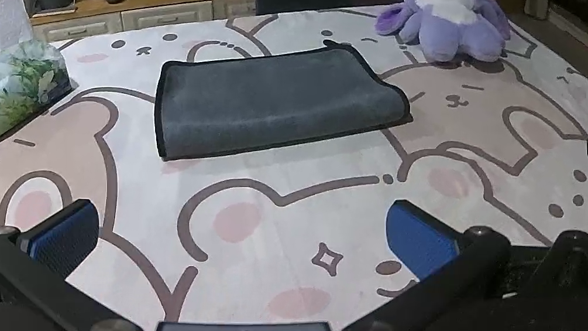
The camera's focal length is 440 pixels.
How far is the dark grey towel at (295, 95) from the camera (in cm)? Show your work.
Real size: about 30.2 cm
Edge pixels: (154, 113), (391, 84)
Apparent size = sqrt((391 - 154)^2 + (113 - 84)^2) = 239 px
Distance from the camera = focal length * real size / apparent size = 440 * 30.2 / 239 = 55.6 cm
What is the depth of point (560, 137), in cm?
46.6
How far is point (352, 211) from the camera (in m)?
0.401
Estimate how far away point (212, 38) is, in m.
0.706
